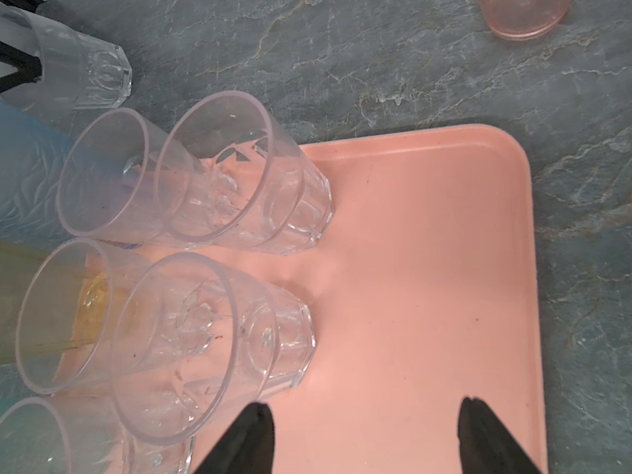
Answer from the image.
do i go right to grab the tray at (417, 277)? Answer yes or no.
Yes.
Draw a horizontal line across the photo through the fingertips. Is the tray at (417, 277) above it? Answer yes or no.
Yes.
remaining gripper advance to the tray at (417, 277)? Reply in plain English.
Looking down the gripper's axis, the fingertips are behind the tray at (417, 277) by 12.9 centimeters.
